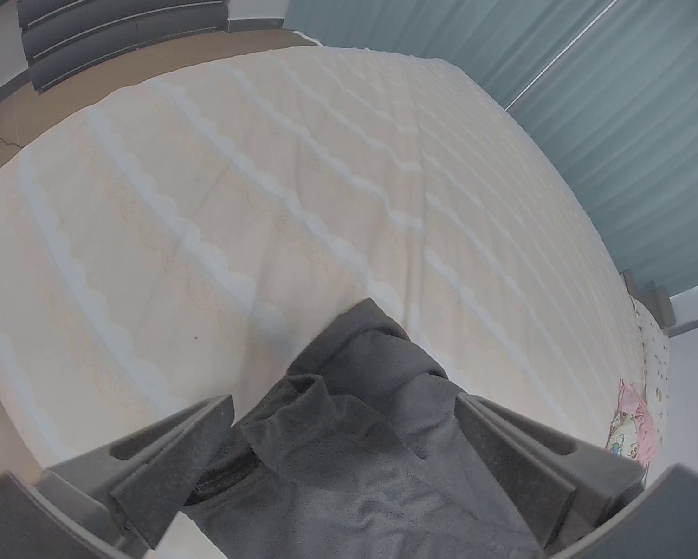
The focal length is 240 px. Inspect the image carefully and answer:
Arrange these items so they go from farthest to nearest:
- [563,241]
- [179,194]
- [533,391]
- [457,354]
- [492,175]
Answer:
1. [563,241]
2. [492,175]
3. [533,391]
4. [457,354]
5. [179,194]

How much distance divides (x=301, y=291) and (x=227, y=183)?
10.6 cm

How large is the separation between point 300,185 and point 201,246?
98 millimetres

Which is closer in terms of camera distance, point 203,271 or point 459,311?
point 203,271

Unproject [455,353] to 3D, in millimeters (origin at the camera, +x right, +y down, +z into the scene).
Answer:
(95, 66, 200)

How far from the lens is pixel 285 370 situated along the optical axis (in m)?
0.139

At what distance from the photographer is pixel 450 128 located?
15.41 inches

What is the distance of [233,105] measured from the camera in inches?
7.90

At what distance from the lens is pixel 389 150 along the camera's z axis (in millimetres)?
273

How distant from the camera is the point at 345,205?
0.686ft

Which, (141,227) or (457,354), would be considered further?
(457,354)

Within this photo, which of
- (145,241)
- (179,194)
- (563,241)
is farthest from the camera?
(563,241)

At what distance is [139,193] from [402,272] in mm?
219

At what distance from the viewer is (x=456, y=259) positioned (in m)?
0.243

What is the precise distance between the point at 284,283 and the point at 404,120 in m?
0.324

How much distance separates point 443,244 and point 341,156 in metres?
0.141

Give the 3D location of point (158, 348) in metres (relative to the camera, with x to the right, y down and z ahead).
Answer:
(-0.109, 0.040, 0.112)

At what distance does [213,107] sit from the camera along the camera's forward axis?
189 millimetres

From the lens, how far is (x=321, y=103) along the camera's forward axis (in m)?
0.263

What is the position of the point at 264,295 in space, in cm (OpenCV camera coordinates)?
(-5.5, 1.1, 15.1)

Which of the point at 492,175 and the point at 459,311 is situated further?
the point at 492,175

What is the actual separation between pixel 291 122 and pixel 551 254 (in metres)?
0.485

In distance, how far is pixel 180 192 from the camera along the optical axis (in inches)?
5.94
